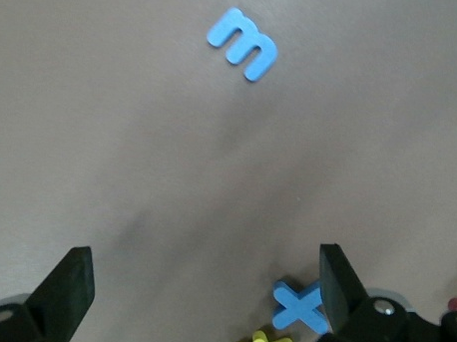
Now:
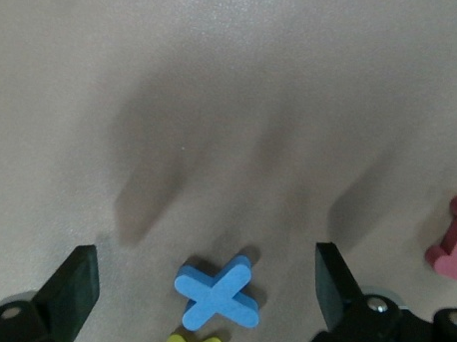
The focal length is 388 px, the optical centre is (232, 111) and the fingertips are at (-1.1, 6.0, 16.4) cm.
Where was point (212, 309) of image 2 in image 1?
[296, 315]
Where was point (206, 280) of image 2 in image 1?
[294, 293]
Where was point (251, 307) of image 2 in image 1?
[324, 318]
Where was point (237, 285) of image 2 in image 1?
[318, 301]
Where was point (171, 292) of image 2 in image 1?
[266, 298]
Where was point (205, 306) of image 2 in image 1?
[291, 312]
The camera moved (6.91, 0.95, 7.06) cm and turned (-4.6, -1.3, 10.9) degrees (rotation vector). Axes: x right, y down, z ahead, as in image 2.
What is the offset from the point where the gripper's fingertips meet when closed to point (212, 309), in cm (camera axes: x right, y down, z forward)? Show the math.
In image 1: (296, 315)
Lens distortion: small
Without the rotation = (296, 315) rotated by (4.6, 1.3, -10.9) degrees = (336, 262)
Shift in x = 336 - 212 = 124 px
Pixels from centre = 336 - 232 = 104 px
Depth = (focal length * move right - pixels from centre * move ahead) / shift = (388 * 6.91 - 104 * 7.06) / 124 = (2681.08 - 734.24) / 124 = 1946.84 / 124 = 15.7 cm
Right of the camera = (x - centre x) * depth / focal length = (212 - 232) * 15.7 / 388 = -0.8 cm
Down from the camera = (y - centre y) * depth / focal length = (309 - 111) * 15.7 / 388 = 8.0 cm
Offset = (right, down, depth) - fingertips = (-0.8, 8.0, 15.7) - (-1.1, 6.0, 16.4) = (0.3, 2.0, -0.7) cm
Is that point where the fingertips would close? no
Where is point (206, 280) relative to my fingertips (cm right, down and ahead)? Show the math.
In image 1: (294, 293)
Lens distortion: small
Without the rotation = (294, 293) rotated by (4.6, 1.3, -10.9) degrees = (330, 242)
Shift in x = 330 - 206 = 124 px
Pixels from centre = 330 - 232 = 98 px
Depth = (focal length * move right - pixels from centre * move ahead) / shift = (388 * 6.91 - 98 * 7.06) / 124 = (2681.08 - 691.88) / 124 = 1989.2 / 124 = 16.0 cm
Right of the camera = (x - centre x) * depth / focal length = (206 - 232) * 16.0 / 388 = -1.1 cm
Down from the camera = (y - centre y) * depth / focal length = (280 - 111) * 16.0 / 388 = 7.0 cm
Offset = (right, down, depth) - fingertips = (-1.1, 7.0, 16.0) - (-1.1, 6.0, 16.4) = (0.0, 1.0, -0.4) cm
Is that point where the fingertips would close? yes
